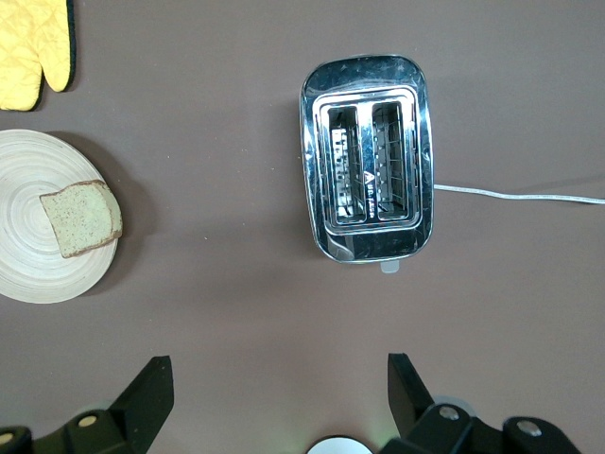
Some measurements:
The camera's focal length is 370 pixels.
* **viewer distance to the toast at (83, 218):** 60.7 cm.
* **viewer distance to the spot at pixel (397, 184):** 50.3 cm.
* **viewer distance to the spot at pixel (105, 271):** 63.9 cm.
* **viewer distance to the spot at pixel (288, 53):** 59.3 cm.
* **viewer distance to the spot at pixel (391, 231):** 45.2 cm.
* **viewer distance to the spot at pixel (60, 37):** 59.2 cm.
